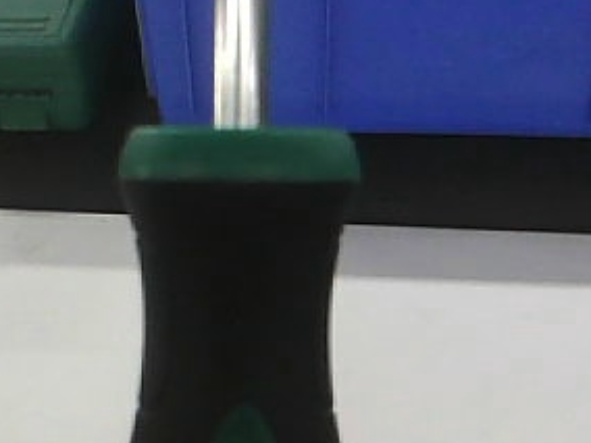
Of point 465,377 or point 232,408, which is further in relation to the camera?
point 465,377

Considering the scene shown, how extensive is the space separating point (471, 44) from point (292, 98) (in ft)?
0.430

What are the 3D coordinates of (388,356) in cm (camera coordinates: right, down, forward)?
(5.8, 8.5, 64.5)

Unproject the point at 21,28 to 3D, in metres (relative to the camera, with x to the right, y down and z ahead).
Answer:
(-0.202, -0.143, 0.761)

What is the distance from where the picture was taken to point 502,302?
0.684 meters

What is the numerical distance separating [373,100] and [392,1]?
3.11 inches

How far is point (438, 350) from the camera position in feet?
2.132

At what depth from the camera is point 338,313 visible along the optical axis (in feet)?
2.219

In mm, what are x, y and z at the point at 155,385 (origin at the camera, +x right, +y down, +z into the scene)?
(-14, 17, 103)

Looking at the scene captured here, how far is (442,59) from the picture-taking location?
2.394 feet

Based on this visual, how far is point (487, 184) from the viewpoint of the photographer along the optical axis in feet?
2.467

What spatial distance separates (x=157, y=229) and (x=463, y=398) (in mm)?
539

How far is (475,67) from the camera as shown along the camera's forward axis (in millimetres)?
731

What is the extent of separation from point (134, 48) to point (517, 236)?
0.356 m

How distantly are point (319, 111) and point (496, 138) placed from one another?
0.433ft

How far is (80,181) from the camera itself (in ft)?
2.531

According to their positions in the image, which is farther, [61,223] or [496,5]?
[61,223]

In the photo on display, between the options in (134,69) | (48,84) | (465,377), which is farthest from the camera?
(134,69)

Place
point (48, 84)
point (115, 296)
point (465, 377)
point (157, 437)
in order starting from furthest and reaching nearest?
point (48, 84) → point (115, 296) → point (465, 377) → point (157, 437)

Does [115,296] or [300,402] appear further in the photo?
[115,296]

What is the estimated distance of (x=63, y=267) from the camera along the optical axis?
717 millimetres

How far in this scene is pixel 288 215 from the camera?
0.100m

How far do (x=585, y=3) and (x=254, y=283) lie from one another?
640mm
